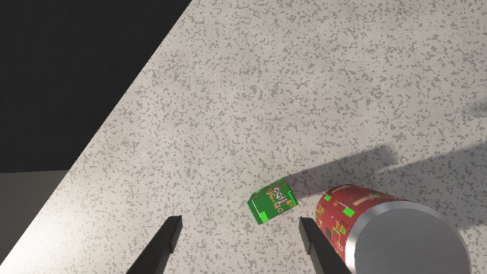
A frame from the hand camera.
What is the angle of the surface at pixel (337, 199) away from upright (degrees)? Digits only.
0
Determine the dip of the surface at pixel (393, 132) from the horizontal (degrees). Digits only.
0
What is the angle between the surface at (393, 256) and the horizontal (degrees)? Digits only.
0
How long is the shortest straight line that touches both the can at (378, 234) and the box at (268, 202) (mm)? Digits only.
29
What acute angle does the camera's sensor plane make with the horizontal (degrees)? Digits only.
10
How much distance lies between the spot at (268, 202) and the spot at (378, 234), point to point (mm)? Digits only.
86
